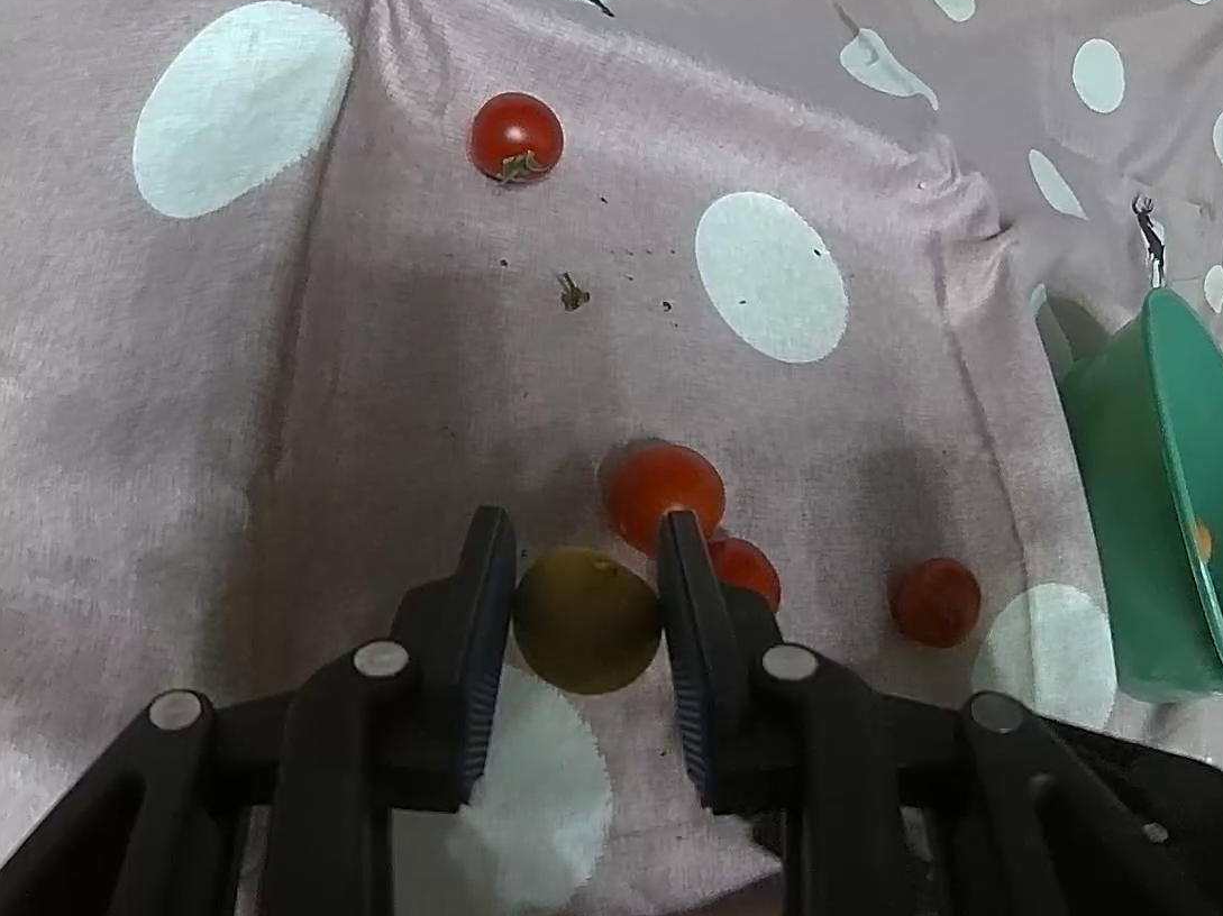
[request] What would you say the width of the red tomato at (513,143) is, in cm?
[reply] roughly 2.8 centimetres
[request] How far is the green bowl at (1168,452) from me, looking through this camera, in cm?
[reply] Approximately 18.0 centimetres.
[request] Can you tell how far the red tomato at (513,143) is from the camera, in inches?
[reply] Roughly 7.5 inches from the viewpoint.
